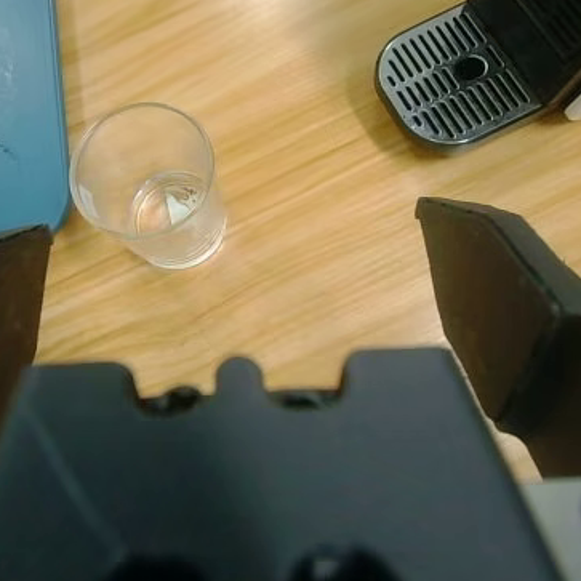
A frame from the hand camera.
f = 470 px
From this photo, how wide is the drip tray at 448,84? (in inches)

Something like 2.9 in.

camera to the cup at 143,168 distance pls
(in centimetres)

Roughly 31.7 cm from the viewpoint.

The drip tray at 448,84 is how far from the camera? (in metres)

Approximately 0.285 m.

